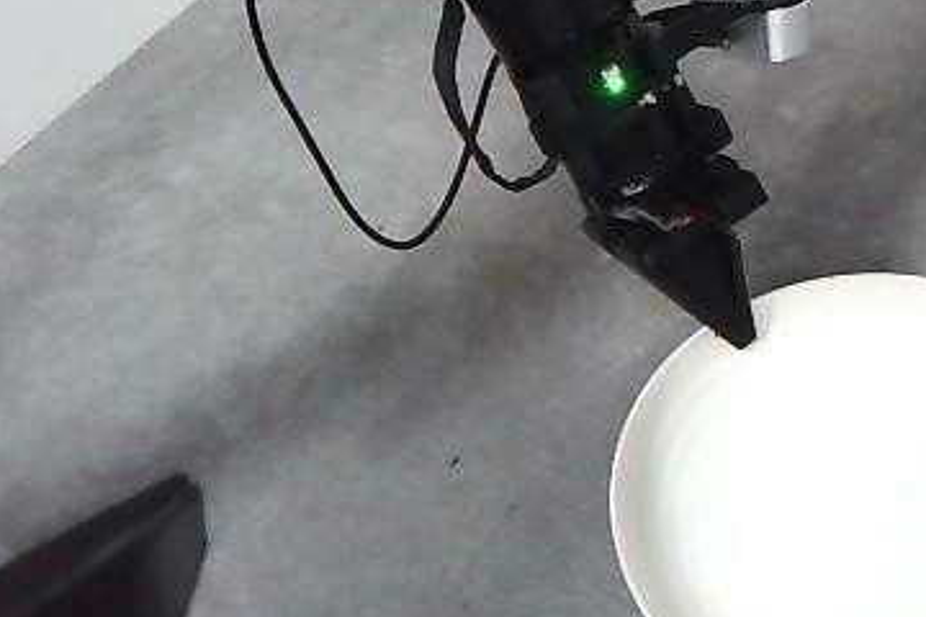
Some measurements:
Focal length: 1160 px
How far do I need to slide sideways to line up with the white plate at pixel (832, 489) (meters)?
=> right: 0.085 m
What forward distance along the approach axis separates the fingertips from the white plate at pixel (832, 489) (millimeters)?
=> roughly 310 mm
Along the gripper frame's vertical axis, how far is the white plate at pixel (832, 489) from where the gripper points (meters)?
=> down: 0.206 m
